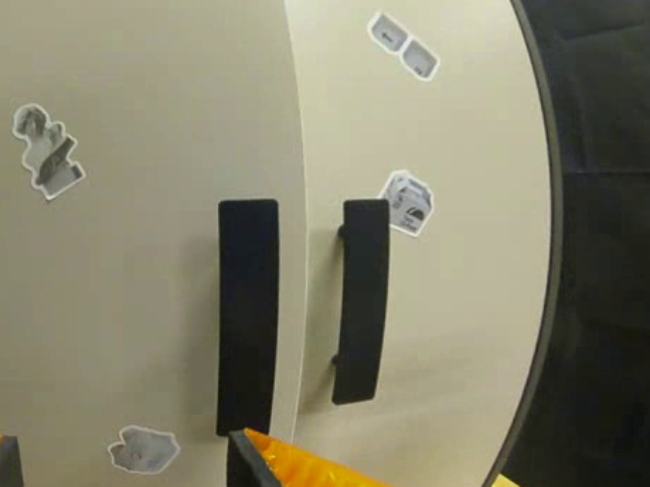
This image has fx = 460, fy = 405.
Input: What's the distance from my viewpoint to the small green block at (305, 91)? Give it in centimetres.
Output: can't see any small green block
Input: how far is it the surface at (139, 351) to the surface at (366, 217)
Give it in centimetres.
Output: 15.6
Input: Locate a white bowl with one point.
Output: no white bowl visible
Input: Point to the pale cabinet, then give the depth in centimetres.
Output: (95, 279), 23.2 cm
